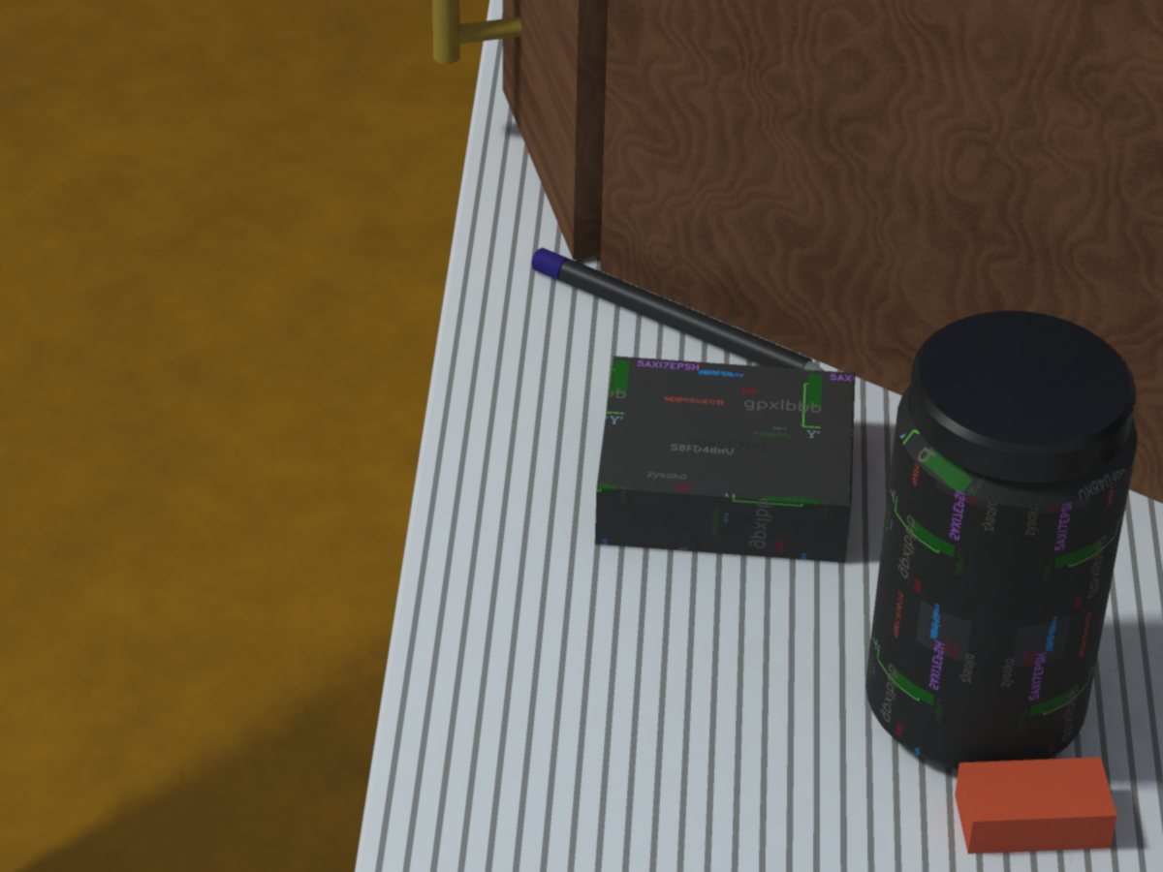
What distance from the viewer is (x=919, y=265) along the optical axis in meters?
1.069

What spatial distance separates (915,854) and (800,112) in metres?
0.277

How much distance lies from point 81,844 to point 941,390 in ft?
3.724

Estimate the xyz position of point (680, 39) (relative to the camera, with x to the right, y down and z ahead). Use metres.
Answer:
(0.036, -0.143, 1.072)

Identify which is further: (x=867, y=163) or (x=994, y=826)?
(x=867, y=163)

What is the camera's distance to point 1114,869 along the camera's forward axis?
936 millimetres

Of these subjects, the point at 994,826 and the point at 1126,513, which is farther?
the point at 1126,513

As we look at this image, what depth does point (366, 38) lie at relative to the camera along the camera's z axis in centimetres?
261.4

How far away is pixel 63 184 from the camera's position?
244.2cm

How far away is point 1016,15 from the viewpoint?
983mm

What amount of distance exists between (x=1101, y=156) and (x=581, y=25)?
0.680 feet

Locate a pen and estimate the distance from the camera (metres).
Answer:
(668, 312), 1.131 metres

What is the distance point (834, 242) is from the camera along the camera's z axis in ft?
3.561

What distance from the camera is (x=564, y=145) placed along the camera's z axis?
1.147 metres

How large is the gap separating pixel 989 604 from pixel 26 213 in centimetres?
162.5

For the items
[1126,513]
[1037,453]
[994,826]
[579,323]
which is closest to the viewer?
[1037,453]

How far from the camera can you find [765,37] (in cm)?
105.0

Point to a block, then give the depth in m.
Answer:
(1035, 805), 0.935 m

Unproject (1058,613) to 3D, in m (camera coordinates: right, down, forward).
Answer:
(0.147, 0.055, 0.915)
